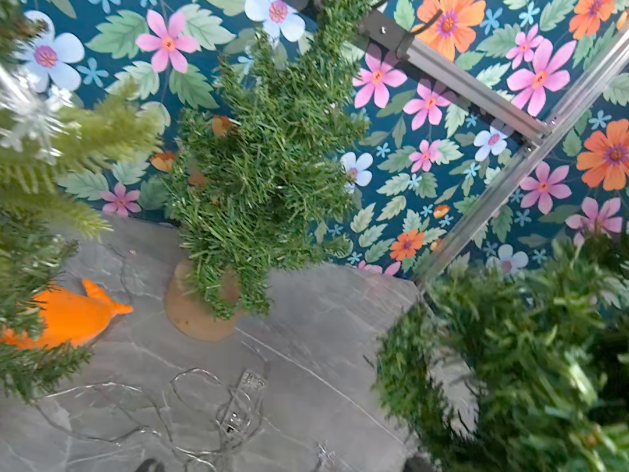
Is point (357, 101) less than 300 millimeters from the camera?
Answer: no
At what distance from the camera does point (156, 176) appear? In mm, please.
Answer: 611 millimeters
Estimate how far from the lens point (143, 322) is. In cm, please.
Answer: 48.0 centimeters
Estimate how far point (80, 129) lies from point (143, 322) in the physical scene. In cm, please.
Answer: 38.8 centimeters
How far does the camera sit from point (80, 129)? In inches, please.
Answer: 5.6 inches
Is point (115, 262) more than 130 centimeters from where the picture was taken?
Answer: no
